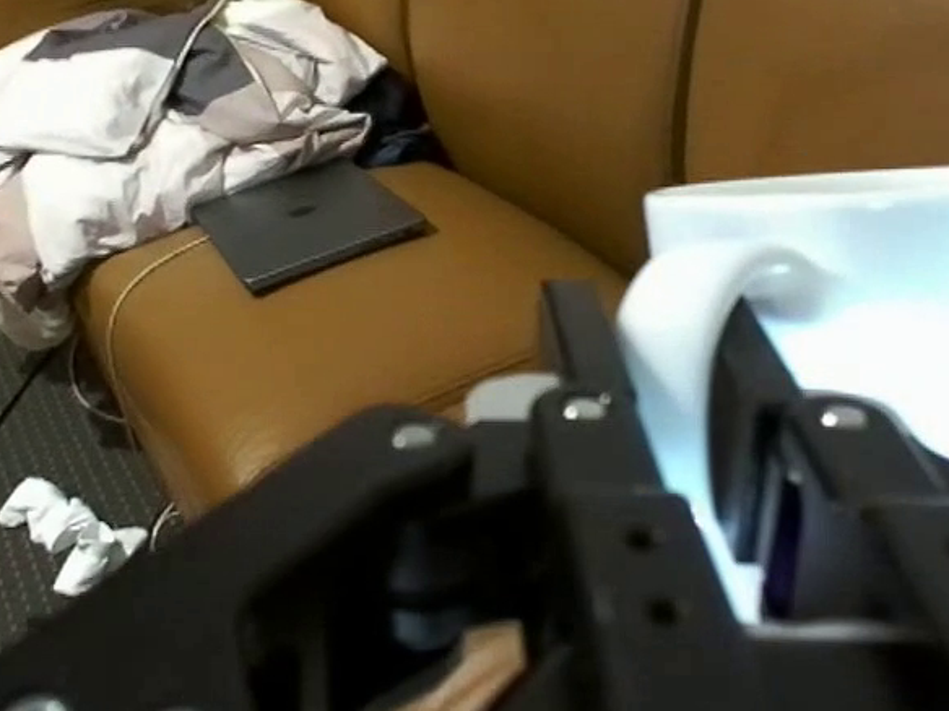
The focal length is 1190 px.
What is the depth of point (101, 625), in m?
0.092
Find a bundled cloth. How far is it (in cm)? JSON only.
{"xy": [137, 109], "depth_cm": 161.7}
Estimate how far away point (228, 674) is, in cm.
9.0
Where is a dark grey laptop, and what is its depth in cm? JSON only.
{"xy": [309, 218], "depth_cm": 147.3}
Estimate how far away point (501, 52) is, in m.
1.432
